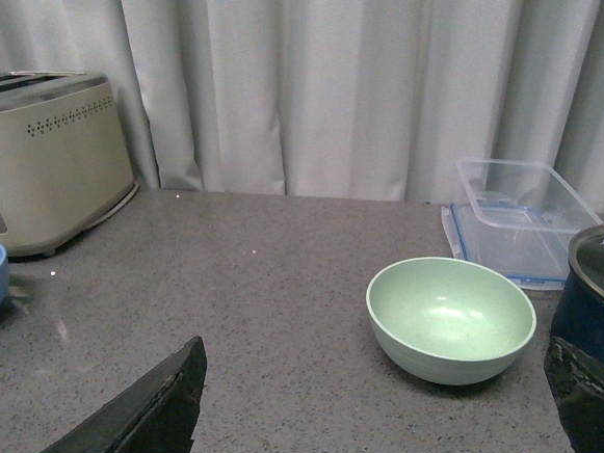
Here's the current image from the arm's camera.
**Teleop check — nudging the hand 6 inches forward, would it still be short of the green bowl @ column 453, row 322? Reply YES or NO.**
YES

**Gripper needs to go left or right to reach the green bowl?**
It's right for the green bowl.

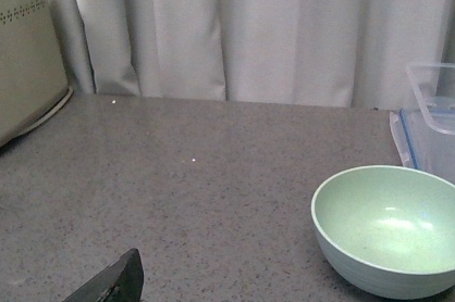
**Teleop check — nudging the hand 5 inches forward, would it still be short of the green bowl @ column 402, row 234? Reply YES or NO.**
YES

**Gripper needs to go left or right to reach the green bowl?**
It's right for the green bowl.

